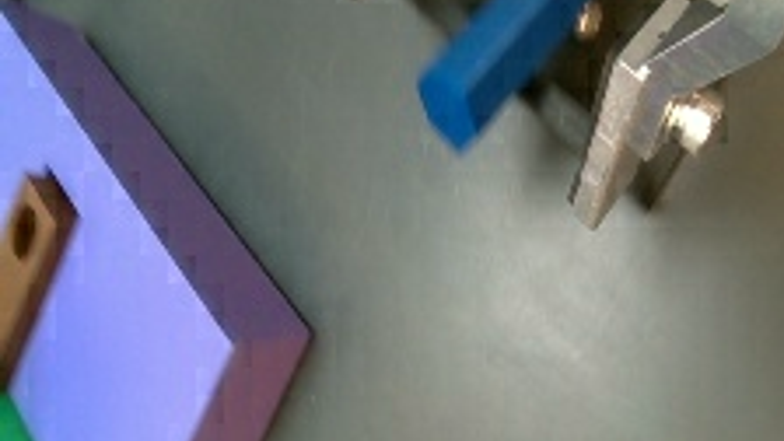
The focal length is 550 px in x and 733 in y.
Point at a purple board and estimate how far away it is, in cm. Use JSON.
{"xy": [159, 355], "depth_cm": 22.1}
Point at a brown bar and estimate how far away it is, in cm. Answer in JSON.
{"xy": [43, 218], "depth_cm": 24.3}
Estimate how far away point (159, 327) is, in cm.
22.2
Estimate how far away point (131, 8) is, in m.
0.329
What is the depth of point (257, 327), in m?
0.226
